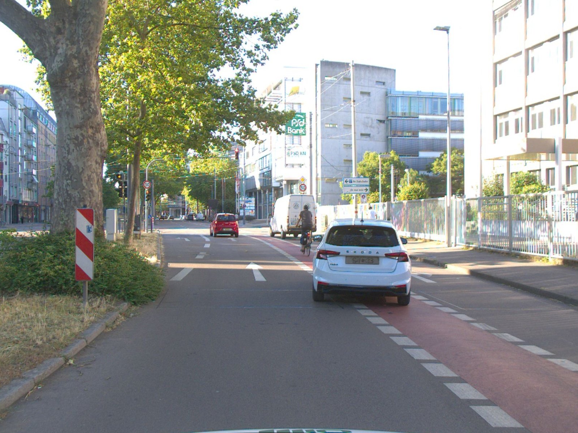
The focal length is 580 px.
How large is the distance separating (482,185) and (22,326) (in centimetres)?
4669

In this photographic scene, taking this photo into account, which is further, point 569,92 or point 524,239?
point 569,92

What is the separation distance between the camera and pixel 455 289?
12.4 metres

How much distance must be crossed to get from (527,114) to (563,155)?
13953 mm

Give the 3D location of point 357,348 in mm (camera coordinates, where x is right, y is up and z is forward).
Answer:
(796, -1458, 6787)

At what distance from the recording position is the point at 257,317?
341 inches

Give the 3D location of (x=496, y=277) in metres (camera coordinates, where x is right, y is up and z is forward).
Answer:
(5.07, -1.42, 14.45)

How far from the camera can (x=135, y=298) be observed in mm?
9466

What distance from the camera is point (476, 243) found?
22.5 meters

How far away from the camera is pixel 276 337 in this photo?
732 centimetres

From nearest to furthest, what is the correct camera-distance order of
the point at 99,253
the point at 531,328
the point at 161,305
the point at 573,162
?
the point at 531,328 < the point at 161,305 < the point at 99,253 < the point at 573,162

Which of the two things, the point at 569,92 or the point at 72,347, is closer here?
the point at 72,347

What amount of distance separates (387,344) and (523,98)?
48.7 meters

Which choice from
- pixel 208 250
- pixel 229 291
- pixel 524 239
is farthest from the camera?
pixel 208 250

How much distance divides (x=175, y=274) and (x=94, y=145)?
168 inches

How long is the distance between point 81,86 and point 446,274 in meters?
10.2

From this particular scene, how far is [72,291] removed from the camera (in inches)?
363

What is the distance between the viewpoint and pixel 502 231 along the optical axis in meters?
20.2

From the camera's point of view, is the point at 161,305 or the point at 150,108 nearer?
the point at 161,305

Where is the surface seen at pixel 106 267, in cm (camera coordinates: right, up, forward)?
(-274, -73, 868)

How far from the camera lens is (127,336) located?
713 cm

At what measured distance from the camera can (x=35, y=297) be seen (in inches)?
344

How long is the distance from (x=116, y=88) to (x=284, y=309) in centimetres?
2099
